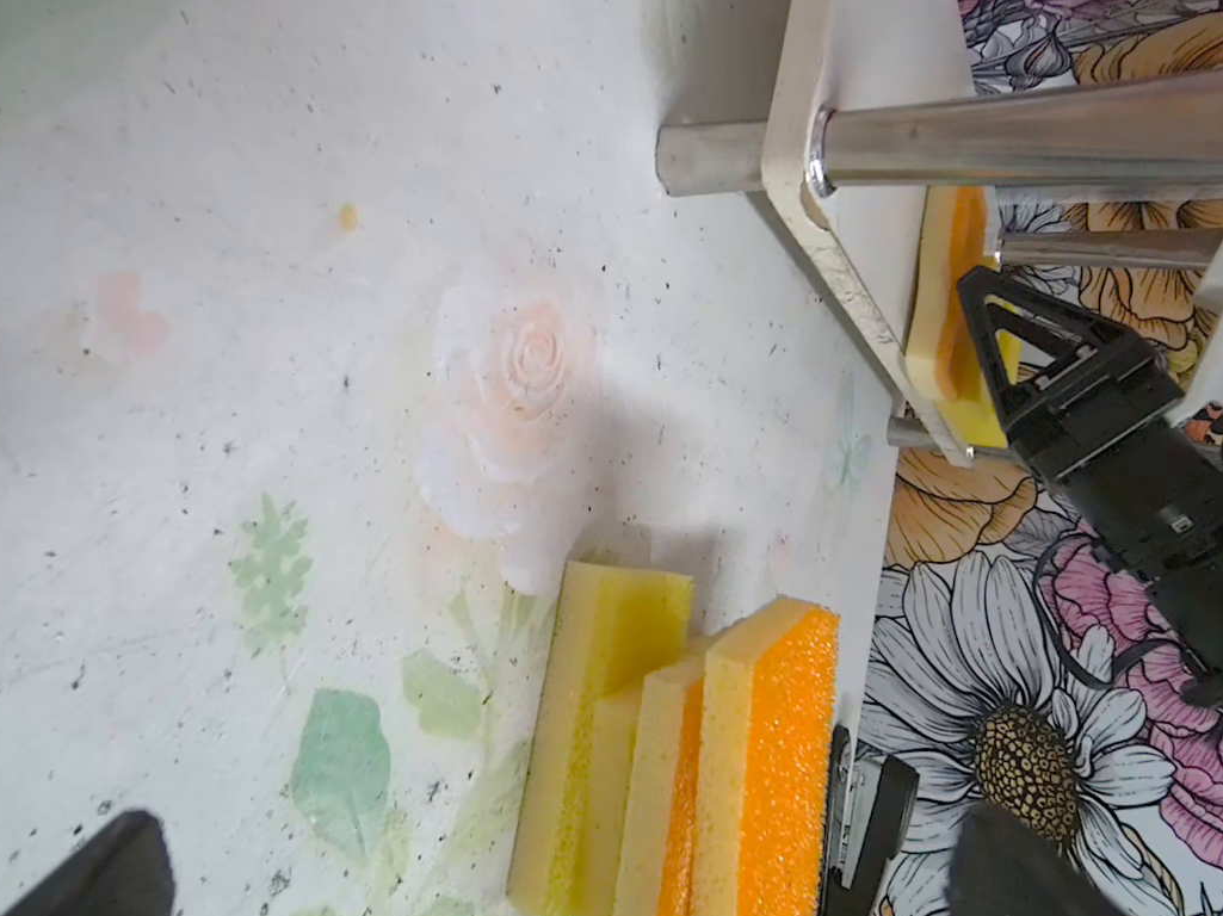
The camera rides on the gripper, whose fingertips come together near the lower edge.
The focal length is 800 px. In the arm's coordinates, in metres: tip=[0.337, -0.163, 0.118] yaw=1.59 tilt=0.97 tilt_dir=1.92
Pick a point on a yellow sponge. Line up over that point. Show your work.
Yellow sponge: pixel (622, 614)
Where the gripper would land: (112, 609)
Offset right in the image ≈ 0.161 m
Offset up in the image ≈ -0.058 m
Image right, in the arm's axes = (cos(yaw), sin(yaw)) = (cos(1.59), sin(1.59)) = (-0.019, 1.000)
Image up, in the arm's axes = (-sin(yaw), cos(yaw)) = (-1.000, -0.019)
Move = offset right × image right + offset up × image up = 0.161 × (-0.019, 1.000) + (-0.058) × (-1.000, -0.019) = (0.055, 0.162) m
Target = tip + move = (0.337, -0.163) + (0.055, 0.162) = (0.392, -0.001) m
Distance to move = √(0.055² + 0.162²) = 0.171 m
Lined up before the move (within 0.02 m)? 0.171 ≥ 0.02, so no
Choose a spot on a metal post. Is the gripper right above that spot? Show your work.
Metal post: pixel (1171, 122)
Where the gripper would land: (112, 609)
Offset right in the image ≈ 0.228 m
Offset up in the image ≈ 0.096 m
Image right, in the arm's axes = (cos(yaw), sin(yaw)) = (cos(1.59), sin(1.59)) = (-0.019, 1.000)
Image up, in the arm's axes = (-sin(yaw), cos(yaw)) = (-1.000, -0.019)
Move = offset right × image right + offset up × image up = 0.228 × (-0.019, 1.000) + 0.096 × (-1.000, -0.019) = (-0.100, 0.226) m
Target = tip + move = (0.337, -0.163) + (-0.100, 0.226) = (0.237, 0.063) m
Distance to move = √((-0.100)² + 0.226²) = 0.247 m
Lined up (within 0.02 m)? 0.247 ≥ 0.02, so no
